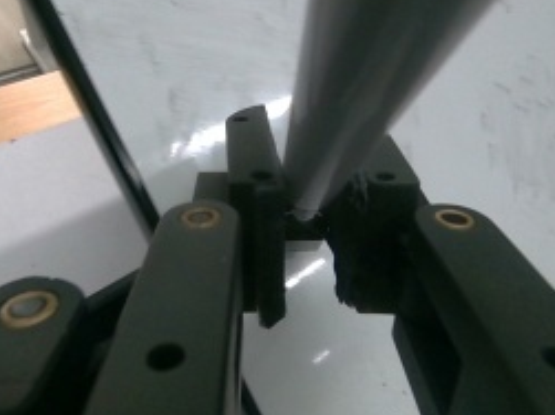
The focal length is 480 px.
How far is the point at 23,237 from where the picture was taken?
0.766 feet

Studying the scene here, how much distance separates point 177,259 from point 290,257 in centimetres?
5.7

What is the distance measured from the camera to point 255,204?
0.086m

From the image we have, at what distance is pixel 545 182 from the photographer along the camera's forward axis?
0.181 meters

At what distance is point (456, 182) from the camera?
0.159 m

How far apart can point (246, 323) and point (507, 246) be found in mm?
65

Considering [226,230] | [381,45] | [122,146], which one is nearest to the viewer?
[381,45]

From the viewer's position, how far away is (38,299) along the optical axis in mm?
64

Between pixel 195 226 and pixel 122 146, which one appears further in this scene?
pixel 122 146

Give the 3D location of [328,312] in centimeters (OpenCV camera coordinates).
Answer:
(1.3, 2.8, 12.8)

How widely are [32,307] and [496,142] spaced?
15.9 centimetres

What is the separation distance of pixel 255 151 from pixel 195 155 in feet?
0.085

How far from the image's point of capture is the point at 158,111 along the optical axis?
0.115 metres

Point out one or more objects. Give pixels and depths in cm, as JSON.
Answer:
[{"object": "smooth grey rod", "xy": [396, 29], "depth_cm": 4.7}]

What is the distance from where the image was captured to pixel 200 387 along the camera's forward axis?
50 mm

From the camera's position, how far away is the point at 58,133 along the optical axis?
0.291 meters

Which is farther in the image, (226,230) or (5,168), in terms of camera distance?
(5,168)

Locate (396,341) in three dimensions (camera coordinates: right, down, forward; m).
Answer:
(0.022, 0.025, 0.091)
